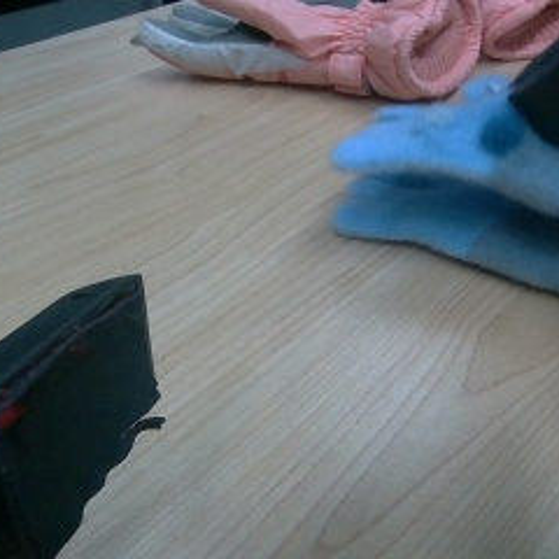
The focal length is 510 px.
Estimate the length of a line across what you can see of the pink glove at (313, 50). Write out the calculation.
Actual span ≈ 20.7 cm
Endpoints: (150, 50), (478, 50)
Span in pixels = 478 − 150 = 328 px
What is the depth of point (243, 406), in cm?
14.5
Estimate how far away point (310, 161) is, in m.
0.25
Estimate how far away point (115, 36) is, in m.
0.43
